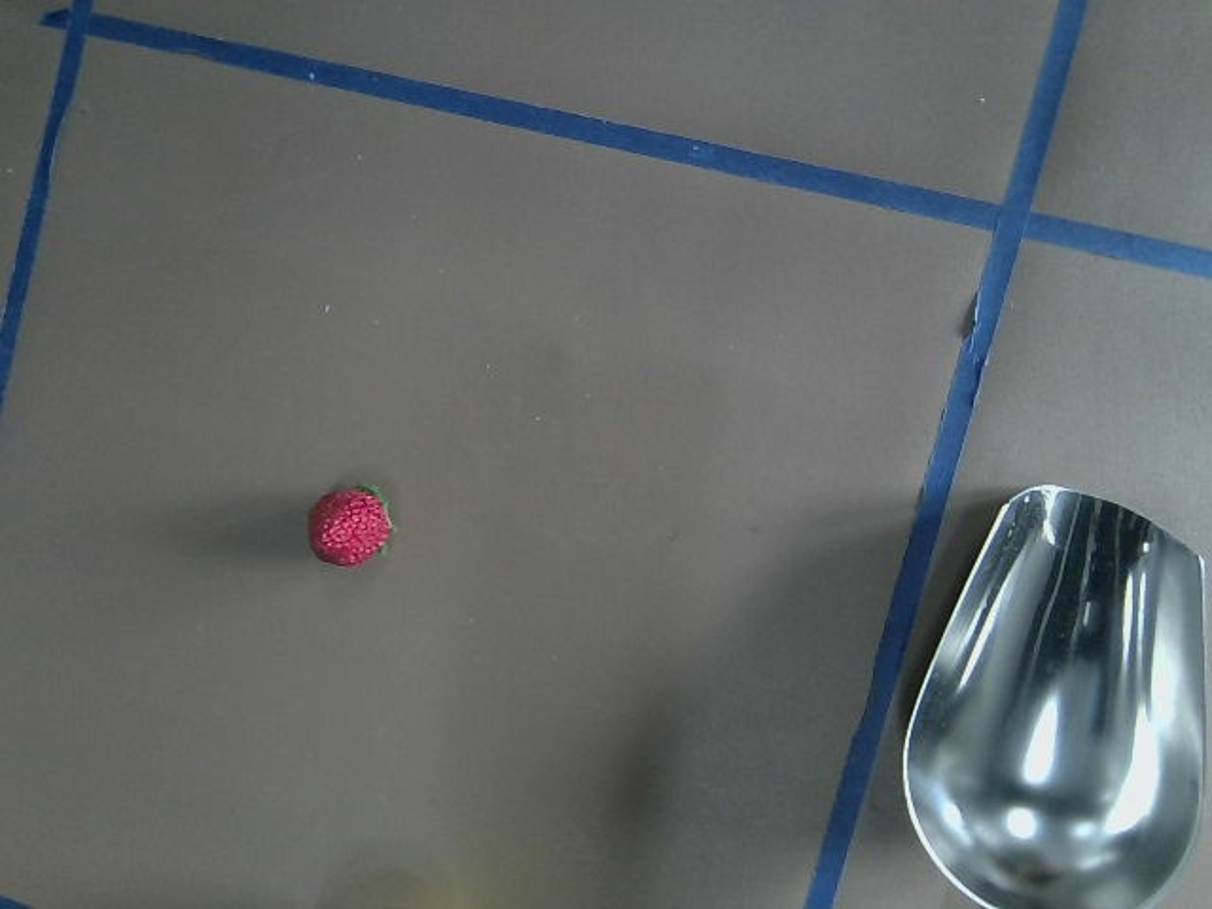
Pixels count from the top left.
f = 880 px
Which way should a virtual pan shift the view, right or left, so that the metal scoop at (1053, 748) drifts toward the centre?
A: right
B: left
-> A
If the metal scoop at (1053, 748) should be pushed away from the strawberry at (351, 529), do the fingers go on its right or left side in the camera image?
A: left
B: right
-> A
